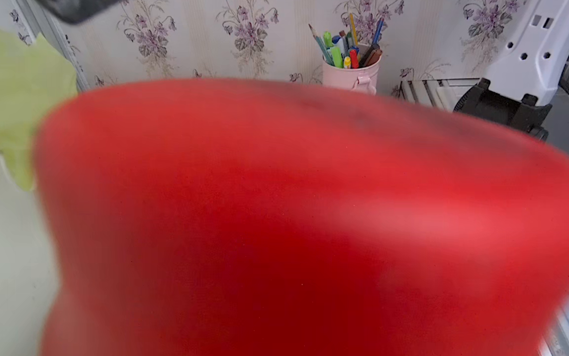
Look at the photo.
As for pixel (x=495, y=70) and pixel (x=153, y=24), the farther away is pixel (x=153, y=24).
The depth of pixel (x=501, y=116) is 37 centimetres.
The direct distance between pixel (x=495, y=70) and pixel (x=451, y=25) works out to 36 centimetres.
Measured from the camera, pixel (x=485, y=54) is 70 centimetres away.
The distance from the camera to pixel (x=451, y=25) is 67 centimetres.
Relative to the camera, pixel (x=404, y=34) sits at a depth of 68 centimetres.
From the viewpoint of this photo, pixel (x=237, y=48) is 72 centimetres away.
